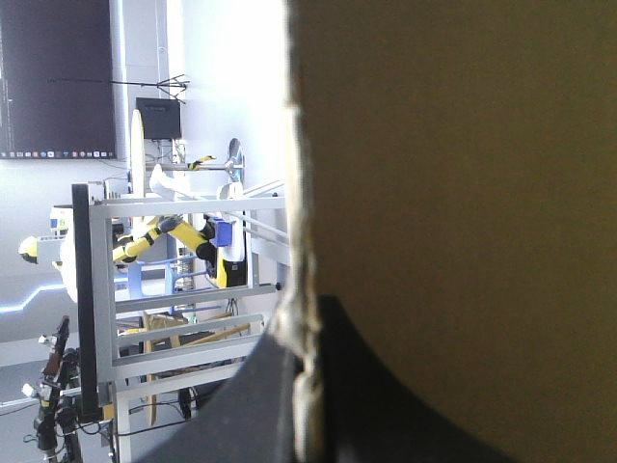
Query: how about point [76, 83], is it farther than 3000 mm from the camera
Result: yes
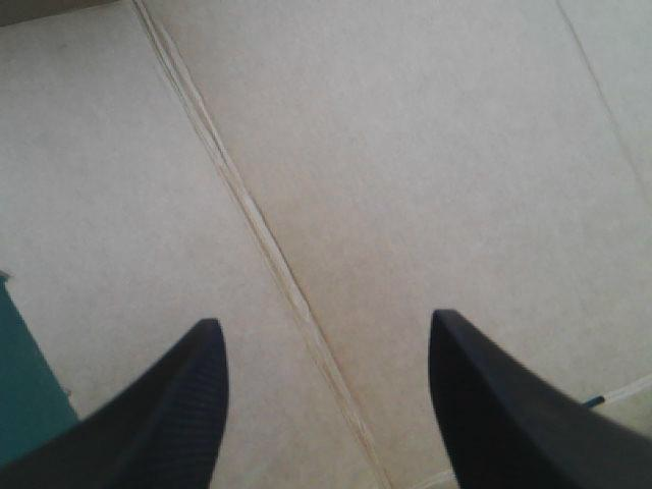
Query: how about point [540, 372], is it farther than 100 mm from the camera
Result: yes
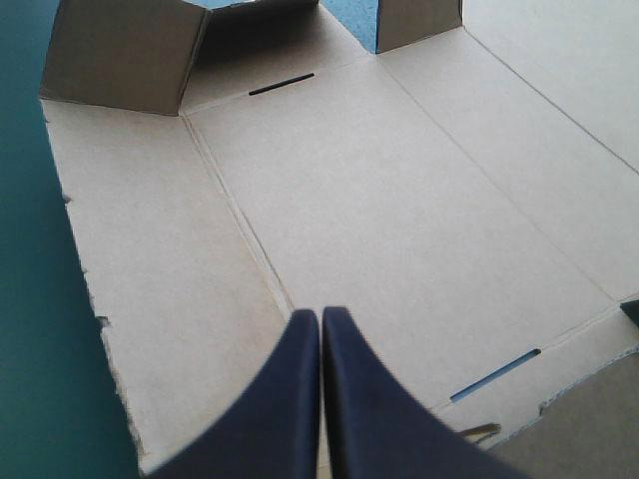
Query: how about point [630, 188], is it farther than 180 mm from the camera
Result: yes
